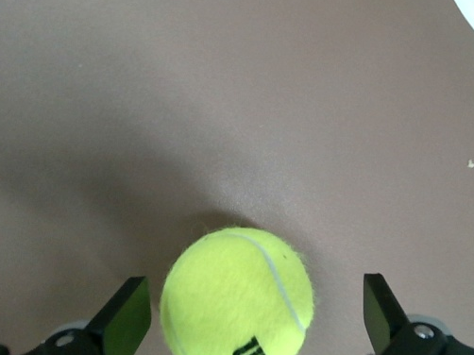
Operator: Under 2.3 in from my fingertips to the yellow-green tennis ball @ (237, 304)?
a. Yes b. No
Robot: a.
